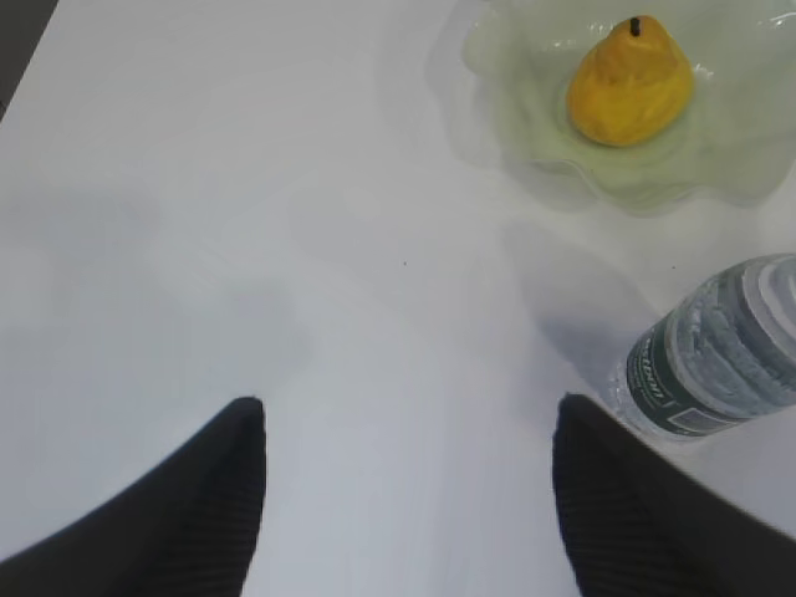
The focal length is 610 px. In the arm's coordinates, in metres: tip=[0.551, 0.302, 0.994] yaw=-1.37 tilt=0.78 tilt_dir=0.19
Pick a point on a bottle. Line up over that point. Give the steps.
Bottle: pixel (712, 367)
Where the gripper would land: (398, 508)
Gap right in the image ≈ 0.124 m
Gap up in the image ≈ 0.049 m
Image right, in the arm's axes = (cos(yaw), sin(yaw)) = (cos(-1.37), sin(-1.37)) = (0.199, -0.980)
Image up, in the arm's axes = (-sin(yaw), cos(yaw)) = (0.980, 0.199)
Move = gap right × image right + gap up × image up = 0.124 × (0.199, -0.980) + 0.049 × (0.980, 0.199) = (0.073, -0.112) m
Target = tip + move = (0.551, 0.302) + (0.073, -0.112) = (0.624, 0.190) m
Distance to move = √(0.073² + (-0.112)²) = 0.134 m
Lined up to begin with (within 0.02 m)? 0.134 ≥ 0.02, so no
